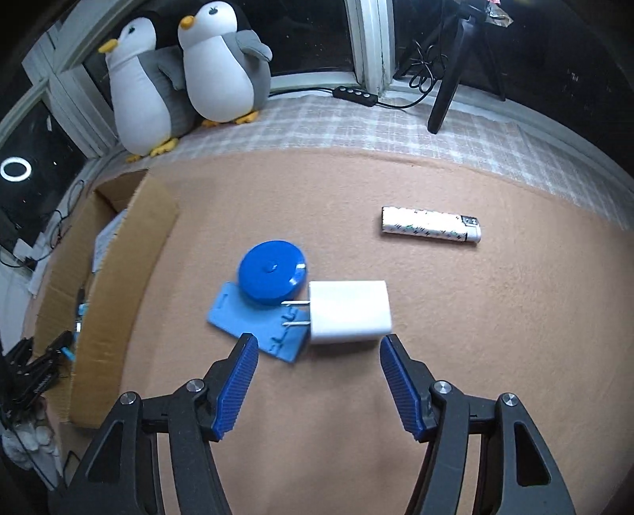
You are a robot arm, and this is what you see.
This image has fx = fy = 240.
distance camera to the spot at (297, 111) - 28.5 centimetres.
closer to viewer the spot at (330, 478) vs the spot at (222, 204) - The spot at (330, 478).
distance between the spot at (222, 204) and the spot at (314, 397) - 19.5 centimetres.
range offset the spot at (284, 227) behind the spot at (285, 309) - 3.3 centimetres.
